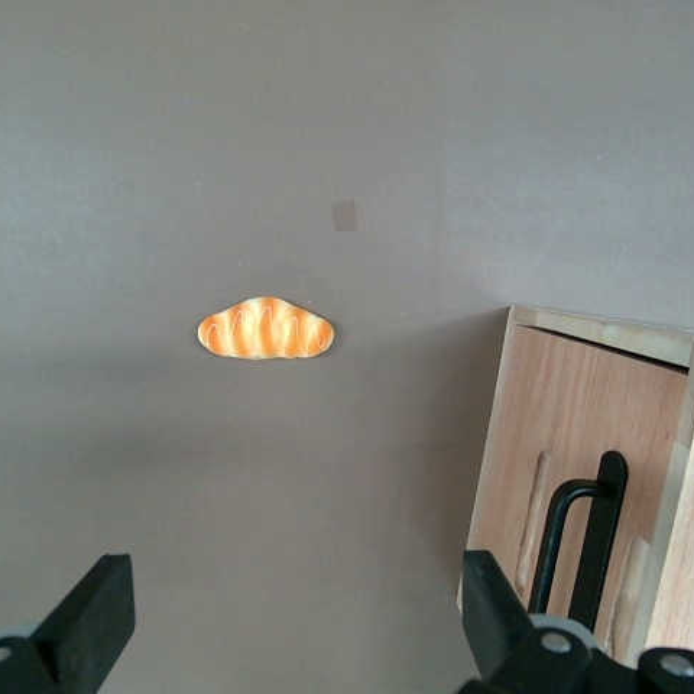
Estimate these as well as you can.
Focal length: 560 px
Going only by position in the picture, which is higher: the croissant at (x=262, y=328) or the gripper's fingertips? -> the croissant at (x=262, y=328)
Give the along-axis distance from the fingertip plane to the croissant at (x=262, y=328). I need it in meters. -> 0.399 meters
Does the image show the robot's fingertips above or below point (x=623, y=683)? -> above
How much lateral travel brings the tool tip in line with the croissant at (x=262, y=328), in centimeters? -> left by 5.8 centimeters
